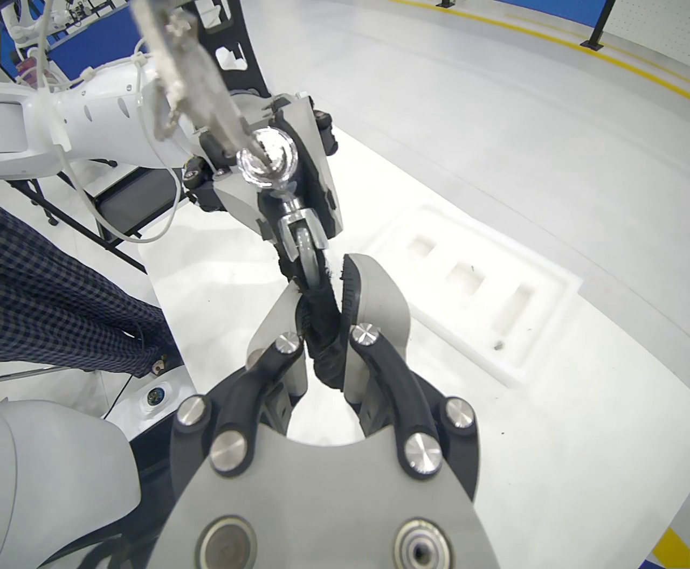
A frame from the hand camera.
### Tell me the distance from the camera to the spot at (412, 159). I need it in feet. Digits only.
4.8

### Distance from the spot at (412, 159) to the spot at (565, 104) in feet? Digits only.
3.6

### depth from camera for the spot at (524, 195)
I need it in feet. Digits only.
4.0

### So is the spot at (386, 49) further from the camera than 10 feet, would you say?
no

